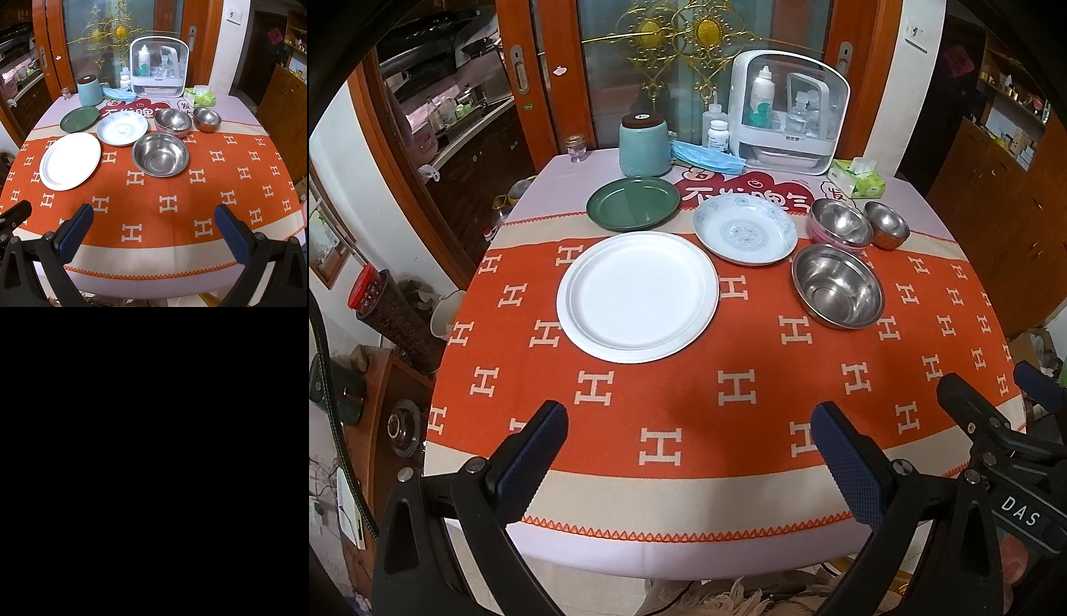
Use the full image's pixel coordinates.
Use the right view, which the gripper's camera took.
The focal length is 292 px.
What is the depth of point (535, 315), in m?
0.394
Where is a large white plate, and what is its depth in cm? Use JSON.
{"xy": [637, 296], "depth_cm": 40.9}
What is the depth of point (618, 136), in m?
0.688
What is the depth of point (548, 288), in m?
0.420
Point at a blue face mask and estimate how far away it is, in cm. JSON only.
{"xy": [707, 159], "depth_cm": 58.3}
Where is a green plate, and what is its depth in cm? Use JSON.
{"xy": [633, 202], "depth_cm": 52.6}
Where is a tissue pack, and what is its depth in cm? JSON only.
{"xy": [859, 179], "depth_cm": 53.5}
